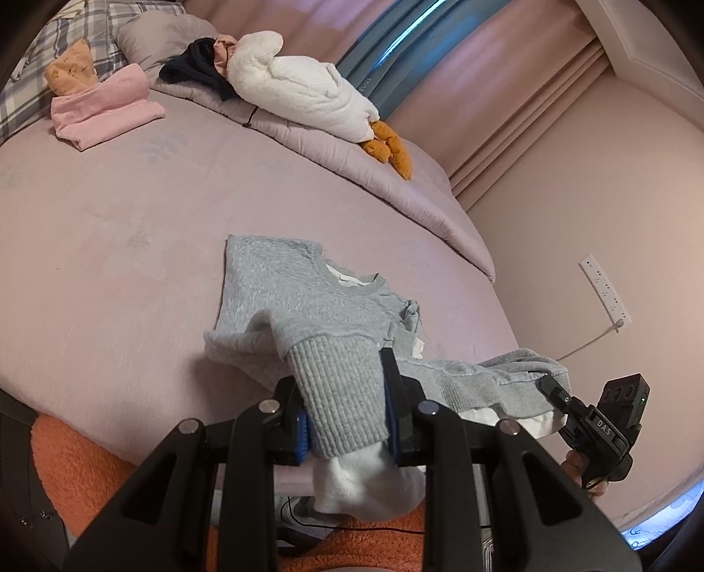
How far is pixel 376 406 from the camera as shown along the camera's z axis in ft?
0.273

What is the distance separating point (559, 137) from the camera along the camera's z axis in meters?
1.172

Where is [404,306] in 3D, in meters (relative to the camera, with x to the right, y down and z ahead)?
(0.102, 0.036, 0.528)

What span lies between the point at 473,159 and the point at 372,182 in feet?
3.719

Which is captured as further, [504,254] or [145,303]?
[504,254]

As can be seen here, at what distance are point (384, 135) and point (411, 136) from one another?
0.638 metres

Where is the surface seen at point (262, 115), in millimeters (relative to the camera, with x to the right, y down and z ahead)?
(-248, -474, 608)

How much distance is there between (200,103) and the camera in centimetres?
53.7

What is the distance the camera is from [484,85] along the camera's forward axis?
1.098 m

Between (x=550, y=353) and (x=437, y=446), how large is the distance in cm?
134.4

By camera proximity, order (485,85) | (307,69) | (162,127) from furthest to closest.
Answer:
(485,85) > (307,69) > (162,127)

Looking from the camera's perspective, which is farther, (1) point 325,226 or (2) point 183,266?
(1) point 325,226

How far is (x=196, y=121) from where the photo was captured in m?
0.486

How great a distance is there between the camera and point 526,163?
1.400 meters

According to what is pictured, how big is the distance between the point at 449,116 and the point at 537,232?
2.743ft

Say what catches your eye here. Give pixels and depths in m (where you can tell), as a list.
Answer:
- white plush goose (308,97): 0.570 m
- bed (110,211)
- folded pink garment (106,110)
- small grey sweatshirt (304,291): 0.386 m
- ribbed grey hem (339,387): 0.085 m

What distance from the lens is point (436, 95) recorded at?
1.173m

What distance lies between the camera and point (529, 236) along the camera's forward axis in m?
1.294
